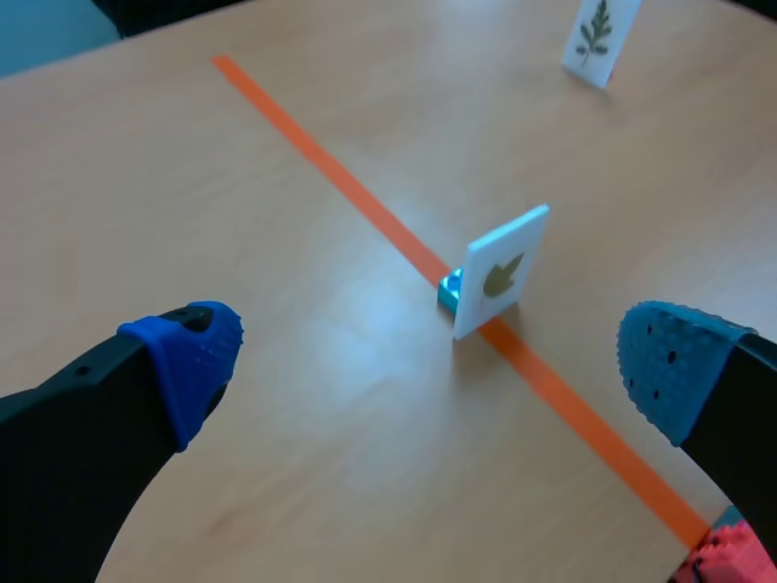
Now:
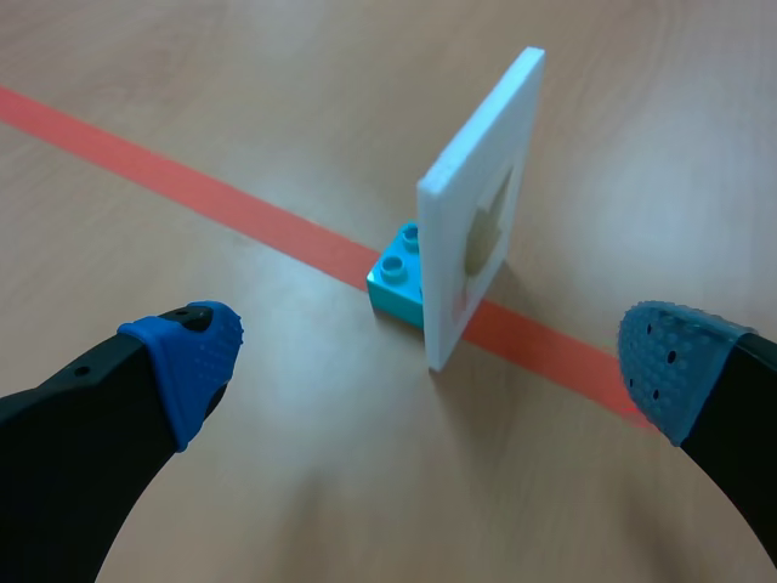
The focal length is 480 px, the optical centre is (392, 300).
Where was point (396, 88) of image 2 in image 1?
[500, 185]
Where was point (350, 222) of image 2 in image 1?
[443, 251]
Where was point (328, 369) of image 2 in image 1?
[403, 319]
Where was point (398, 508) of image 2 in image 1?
[412, 392]
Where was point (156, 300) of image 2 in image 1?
[331, 254]
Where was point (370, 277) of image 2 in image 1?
[441, 282]
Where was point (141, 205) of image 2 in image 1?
[339, 203]
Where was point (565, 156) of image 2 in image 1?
[579, 259]
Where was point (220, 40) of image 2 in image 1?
[411, 123]
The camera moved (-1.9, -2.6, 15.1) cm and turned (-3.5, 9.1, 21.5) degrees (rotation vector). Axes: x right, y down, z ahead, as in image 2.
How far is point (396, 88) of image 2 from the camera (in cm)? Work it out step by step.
Same point in image 1: (500, 185)
Lens distortion: small
Without the rotation = (500, 185) rotated by (3.5, -9.1, -21.5) degrees = (370, 138)
Disparity in y = 138 - 88 = 50 px
Pixels from centre = 138 - 300 = -162 px
Depth = (focal length × move down - pixels from centre × move ahead) / disparity = (480 × (-2.6) - (-162) × 15.1) / 50 = (-1248 - (-2446.2)) / 50 = 1198.2 / 50 = 24.0 cm
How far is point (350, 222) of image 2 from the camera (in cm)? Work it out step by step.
Same point in image 1: (443, 251)
Lens distortion: small
Without the rotation = (443, 251) rotated by (3.5, -9.1, -21.5) degrees = (341, 221)
Disparity in x = 341 - 350 = -9 px, too small to triangulate
Depth by eye ≈ 19.8 cm
